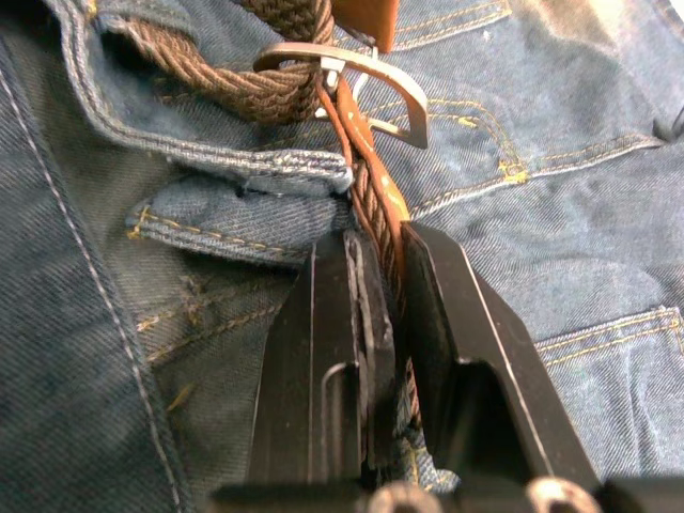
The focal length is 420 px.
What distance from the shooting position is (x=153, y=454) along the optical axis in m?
0.08

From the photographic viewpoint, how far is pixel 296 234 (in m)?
0.10

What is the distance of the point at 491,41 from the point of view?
0.693 feet

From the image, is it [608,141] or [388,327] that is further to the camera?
[608,141]

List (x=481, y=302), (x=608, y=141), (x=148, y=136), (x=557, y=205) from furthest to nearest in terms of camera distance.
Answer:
(x=608, y=141), (x=557, y=205), (x=148, y=136), (x=481, y=302)

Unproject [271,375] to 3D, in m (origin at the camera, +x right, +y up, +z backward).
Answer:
(-0.010, -0.018, -0.061)

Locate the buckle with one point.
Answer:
(358,80)

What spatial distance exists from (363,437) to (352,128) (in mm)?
70

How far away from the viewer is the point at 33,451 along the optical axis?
78 mm

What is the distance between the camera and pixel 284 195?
10.0 centimetres

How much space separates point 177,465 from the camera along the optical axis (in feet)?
0.28

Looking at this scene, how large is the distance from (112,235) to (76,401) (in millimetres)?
37

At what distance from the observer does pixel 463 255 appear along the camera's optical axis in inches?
3.05

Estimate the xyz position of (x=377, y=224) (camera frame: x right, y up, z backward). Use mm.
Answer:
(8, 6, -94)

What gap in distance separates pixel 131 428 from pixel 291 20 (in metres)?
0.10

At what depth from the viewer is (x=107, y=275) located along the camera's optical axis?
9.3 cm

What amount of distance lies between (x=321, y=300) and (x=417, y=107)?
7.2 centimetres

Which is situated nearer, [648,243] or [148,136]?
[148,136]
